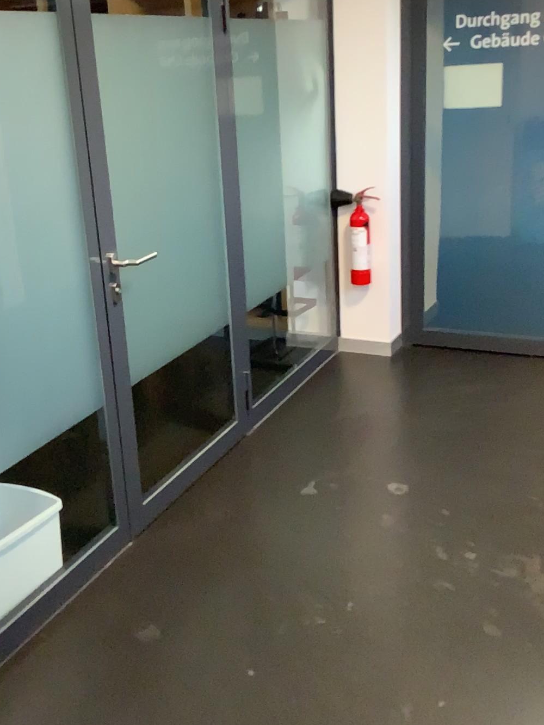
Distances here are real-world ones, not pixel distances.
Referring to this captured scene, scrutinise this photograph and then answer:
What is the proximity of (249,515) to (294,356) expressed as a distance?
1.57 meters

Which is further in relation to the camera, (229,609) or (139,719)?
(229,609)

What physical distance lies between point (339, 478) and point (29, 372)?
1405mm

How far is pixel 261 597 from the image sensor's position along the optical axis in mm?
2733

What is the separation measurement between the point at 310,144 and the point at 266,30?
2.09 ft

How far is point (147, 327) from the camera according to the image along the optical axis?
3.19 m

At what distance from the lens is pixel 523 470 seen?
3423mm

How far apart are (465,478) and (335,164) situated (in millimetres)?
1942

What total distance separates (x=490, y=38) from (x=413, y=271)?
1.28 m

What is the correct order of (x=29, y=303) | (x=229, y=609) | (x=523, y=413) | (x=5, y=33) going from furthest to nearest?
1. (x=523, y=413)
2. (x=229, y=609)
3. (x=29, y=303)
4. (x=5, y=33)

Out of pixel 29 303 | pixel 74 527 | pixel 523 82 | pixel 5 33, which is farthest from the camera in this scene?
pixel 523 82

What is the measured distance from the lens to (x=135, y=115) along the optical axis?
285 cm

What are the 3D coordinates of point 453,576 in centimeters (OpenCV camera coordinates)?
(57, 67, 278)

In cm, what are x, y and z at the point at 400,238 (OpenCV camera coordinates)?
(71, -68, 471)

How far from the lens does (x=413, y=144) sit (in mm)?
4513

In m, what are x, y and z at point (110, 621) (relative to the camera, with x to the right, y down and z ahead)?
(-0.49, 0.78, 2.65)

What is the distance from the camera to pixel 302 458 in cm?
362

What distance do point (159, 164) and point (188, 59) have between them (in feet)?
1.46

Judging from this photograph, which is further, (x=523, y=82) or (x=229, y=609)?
(x=523, y=82)

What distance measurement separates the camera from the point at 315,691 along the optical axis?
234 centimetres

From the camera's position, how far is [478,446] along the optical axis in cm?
365

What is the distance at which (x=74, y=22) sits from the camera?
8.24 feet

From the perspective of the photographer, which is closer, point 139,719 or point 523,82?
point 139,719
